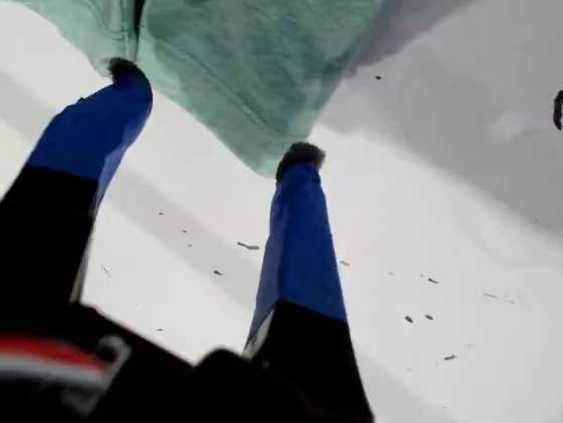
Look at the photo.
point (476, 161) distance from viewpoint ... 16.0 centimetres
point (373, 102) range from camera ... 16.5 centimetres
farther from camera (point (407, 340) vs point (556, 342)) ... Point (407, 340)
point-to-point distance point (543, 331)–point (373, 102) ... 11.1 centimetres
